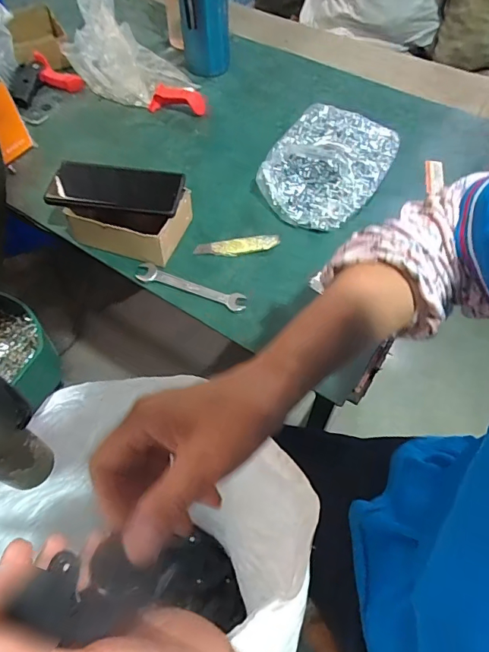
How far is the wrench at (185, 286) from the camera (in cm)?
53.1
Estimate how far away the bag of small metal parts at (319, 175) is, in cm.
63.8
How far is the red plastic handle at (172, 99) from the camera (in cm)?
69.0
